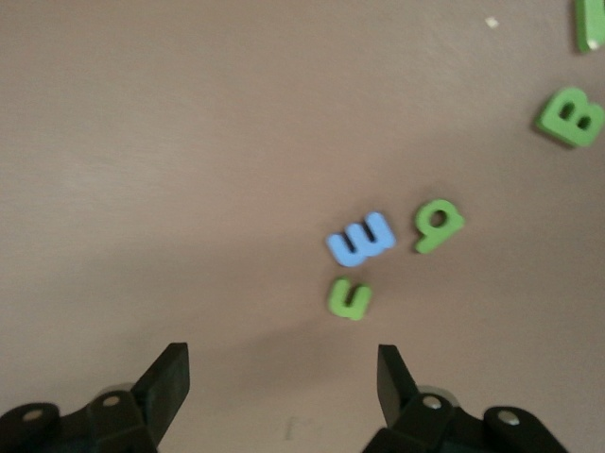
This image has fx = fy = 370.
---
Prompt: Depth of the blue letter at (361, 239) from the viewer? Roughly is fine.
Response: It's about 22 cm away.

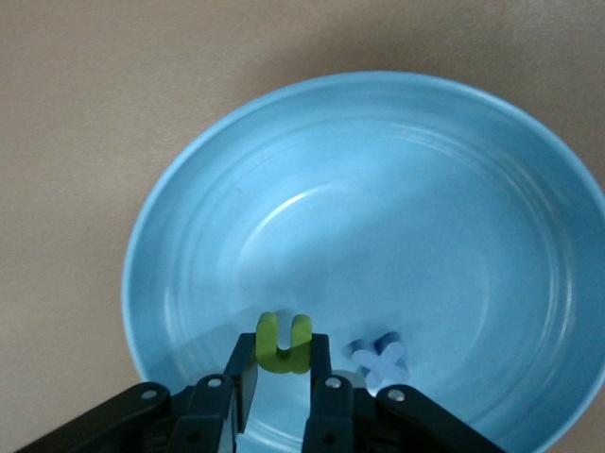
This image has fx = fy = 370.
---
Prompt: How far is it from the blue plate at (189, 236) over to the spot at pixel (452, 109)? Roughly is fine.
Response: The distance is about 11 cm.

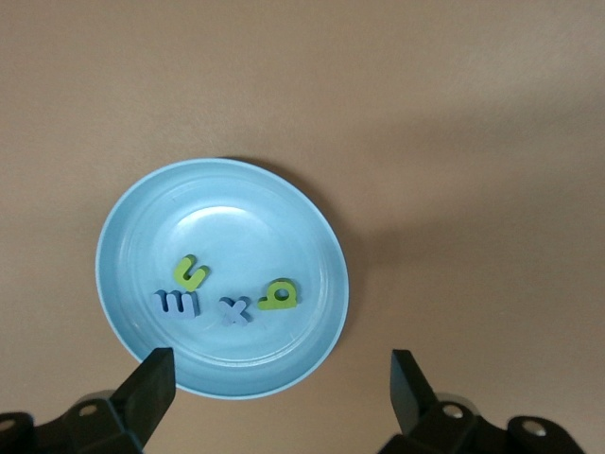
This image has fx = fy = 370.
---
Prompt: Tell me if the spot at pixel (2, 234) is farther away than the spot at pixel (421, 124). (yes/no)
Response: Yes

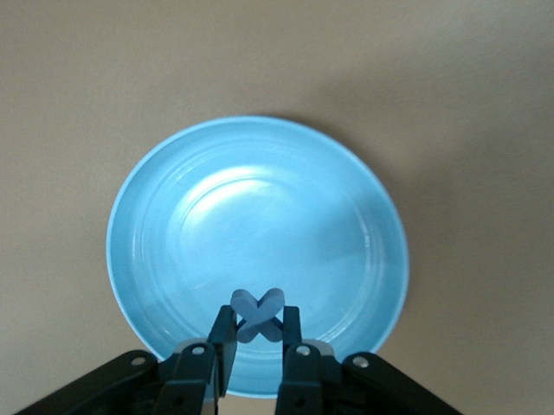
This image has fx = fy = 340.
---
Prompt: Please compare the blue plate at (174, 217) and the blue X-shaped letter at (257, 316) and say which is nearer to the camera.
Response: The blue X-shaped letter, by the look of it.

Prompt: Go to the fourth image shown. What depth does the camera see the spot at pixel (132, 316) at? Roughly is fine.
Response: Roughly 24 cm from the viewpoint.

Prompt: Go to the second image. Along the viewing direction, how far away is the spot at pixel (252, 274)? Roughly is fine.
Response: 17 cm, roughly.

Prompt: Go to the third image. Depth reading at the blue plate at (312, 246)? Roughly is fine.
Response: 29 cm.

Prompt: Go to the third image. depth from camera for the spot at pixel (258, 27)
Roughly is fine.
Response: It's 26 cm away.

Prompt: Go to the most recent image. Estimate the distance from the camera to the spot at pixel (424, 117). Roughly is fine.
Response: It's roughly 21 cm from the lens.

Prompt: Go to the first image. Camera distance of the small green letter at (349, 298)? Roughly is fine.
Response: Depth: 24 cm.

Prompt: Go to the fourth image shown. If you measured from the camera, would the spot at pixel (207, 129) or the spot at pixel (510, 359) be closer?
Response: Pretty sure it's the spot at pixel (207, 129).

